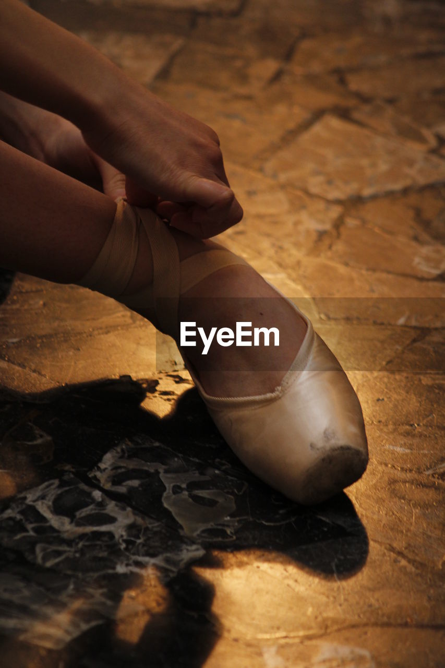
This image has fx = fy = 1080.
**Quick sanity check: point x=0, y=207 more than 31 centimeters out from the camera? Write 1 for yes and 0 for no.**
1

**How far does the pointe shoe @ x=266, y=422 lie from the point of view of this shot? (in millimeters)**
606 millimeters

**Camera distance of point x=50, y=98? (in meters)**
0.58 meters

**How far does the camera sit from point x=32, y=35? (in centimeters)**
57 centimeters

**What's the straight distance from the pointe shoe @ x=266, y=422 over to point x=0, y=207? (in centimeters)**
19 centimeters

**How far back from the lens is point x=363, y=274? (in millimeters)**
840 millimeters

